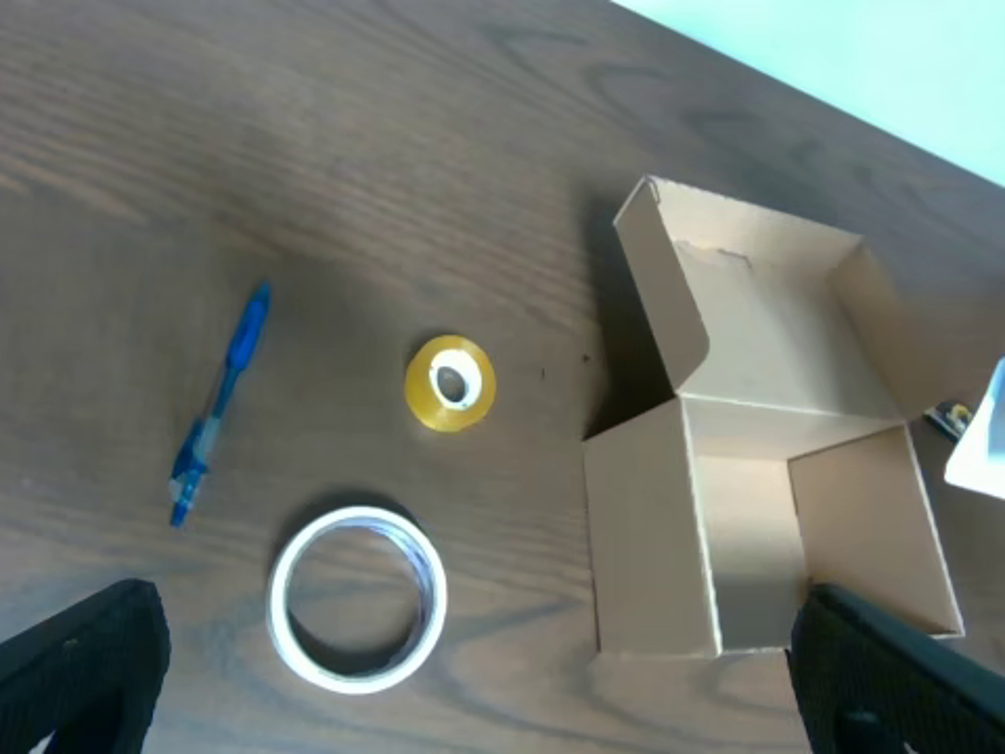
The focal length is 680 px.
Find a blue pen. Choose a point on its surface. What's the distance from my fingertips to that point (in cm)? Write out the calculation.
Where the fingertips would meet: pixel (466, 618), depth ≈ 9.5 cm
Blue pen: pixel (191, 459), depth ≈ 34.6 cm
Ahead = object depth - fingertip depth = 34.6 - 9.5 = 25.1 cm
Right of the fingertips ≈ -14.3 cm
Down from the fingertips ≈ 0.8 cm
Straight-line distance = √(ahead² + right² + down²) = √(25.1² + (-14.3)² + 0.8²) = 28.9 cm
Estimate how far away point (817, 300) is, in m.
0.486
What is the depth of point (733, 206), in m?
0.447
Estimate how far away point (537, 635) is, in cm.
39.9
